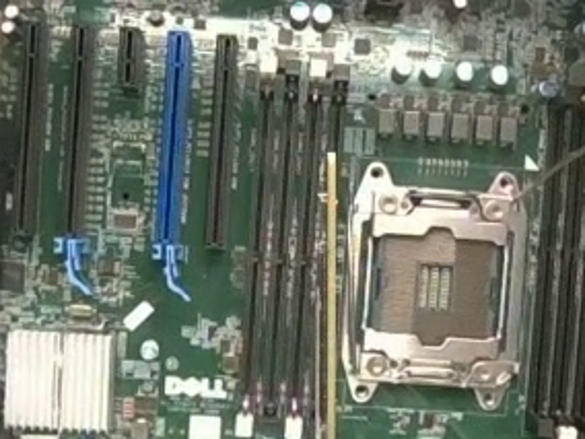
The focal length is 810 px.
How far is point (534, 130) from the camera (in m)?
0.352
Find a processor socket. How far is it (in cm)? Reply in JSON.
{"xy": [435, 273], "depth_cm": 35.0}
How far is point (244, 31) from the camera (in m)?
0.348
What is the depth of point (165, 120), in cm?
34.3
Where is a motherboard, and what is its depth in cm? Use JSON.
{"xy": [237, 112], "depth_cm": 34.8}
